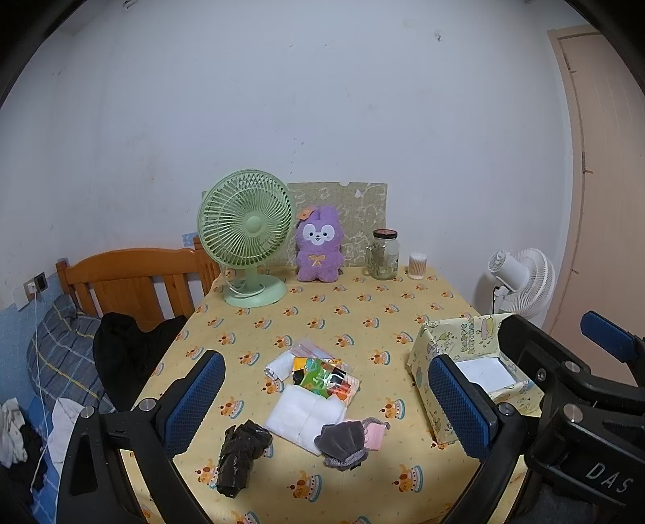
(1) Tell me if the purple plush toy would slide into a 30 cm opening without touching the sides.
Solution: yes
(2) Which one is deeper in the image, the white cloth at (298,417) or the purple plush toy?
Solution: Farther: the purple plush toy
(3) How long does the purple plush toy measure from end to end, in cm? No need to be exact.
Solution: close to 22 cm
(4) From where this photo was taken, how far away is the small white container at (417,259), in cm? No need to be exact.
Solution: The depth is 71 cm.
